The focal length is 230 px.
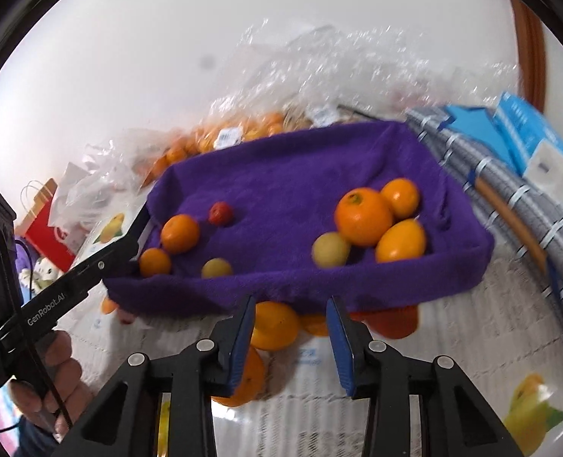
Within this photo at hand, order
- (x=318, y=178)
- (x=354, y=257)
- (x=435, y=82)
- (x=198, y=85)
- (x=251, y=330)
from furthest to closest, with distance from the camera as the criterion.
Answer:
1. (x=198, y=85)
2. (x=435, y=82)
3. (x=318, y=178)
4. (x=354, y=257)
5. (x=251, y=330)

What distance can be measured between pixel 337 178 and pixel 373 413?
0.712 feet

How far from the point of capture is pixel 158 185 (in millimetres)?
286

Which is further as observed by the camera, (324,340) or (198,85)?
(198,85)

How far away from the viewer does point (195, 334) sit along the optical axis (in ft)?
0.53

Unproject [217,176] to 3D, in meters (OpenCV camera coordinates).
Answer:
(-0.086, -0.070, 0.303)

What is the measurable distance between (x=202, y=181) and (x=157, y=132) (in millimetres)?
172

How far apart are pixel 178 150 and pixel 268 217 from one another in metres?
0.29

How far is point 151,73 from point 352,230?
1.690ft

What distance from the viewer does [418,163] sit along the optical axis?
0.19 metres

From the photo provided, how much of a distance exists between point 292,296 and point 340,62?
1.213 feet

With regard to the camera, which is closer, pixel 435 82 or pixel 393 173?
pixel 393 173

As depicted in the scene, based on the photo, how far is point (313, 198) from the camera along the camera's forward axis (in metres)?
0.22

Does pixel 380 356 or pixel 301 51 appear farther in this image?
pixel 301 51

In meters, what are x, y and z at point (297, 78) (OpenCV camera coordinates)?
(0.024, -0.253, 0.333)

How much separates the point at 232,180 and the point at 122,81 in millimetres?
424

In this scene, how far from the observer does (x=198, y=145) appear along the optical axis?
395 millimetres

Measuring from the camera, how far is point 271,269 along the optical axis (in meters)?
0.18

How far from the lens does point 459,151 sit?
16.1 cm

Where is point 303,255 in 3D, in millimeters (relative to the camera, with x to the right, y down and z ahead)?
(17, 21, 181)

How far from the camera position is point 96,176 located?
0.31 metres

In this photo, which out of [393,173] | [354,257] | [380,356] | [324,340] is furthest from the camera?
[393,173]

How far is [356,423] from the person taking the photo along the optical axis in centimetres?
9.2
